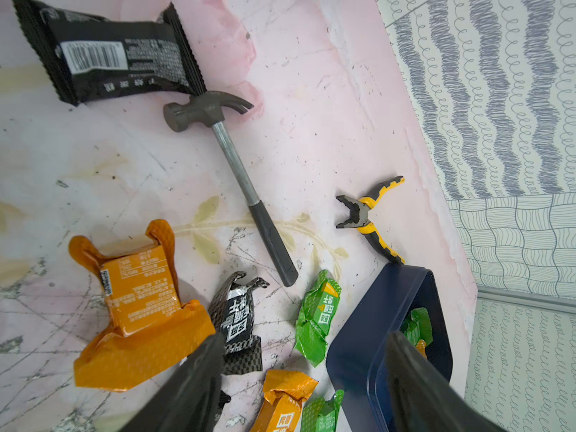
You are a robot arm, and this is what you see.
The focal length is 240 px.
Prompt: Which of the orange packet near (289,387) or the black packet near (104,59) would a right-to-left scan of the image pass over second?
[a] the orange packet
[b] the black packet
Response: b

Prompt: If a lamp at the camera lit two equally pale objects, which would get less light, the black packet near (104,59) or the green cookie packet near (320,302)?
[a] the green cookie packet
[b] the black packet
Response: a

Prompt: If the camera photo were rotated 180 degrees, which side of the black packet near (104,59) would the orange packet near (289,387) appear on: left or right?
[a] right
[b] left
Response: b

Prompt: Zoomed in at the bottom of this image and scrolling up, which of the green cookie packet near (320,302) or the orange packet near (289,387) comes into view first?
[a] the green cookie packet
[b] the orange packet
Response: b

